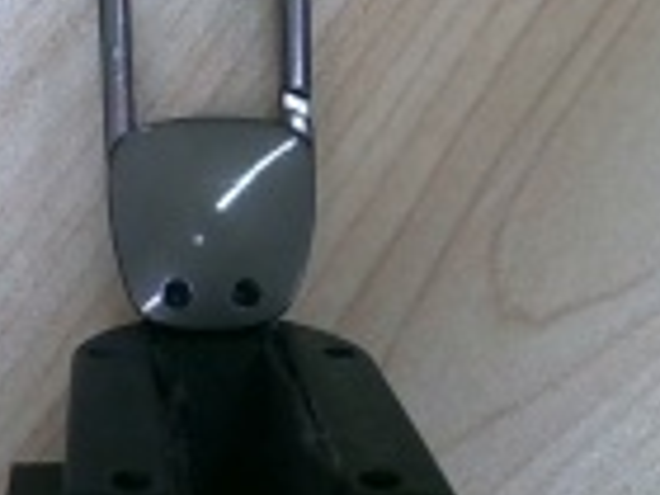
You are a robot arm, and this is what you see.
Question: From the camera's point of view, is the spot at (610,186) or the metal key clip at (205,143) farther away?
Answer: the spot at (610,186)

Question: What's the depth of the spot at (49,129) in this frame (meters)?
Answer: 0.11 m

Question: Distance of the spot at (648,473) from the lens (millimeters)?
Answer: 127 mm

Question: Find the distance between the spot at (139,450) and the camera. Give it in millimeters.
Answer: 77 mm

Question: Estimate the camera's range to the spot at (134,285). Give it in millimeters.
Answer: 88 mm

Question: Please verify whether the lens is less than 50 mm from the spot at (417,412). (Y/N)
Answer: N

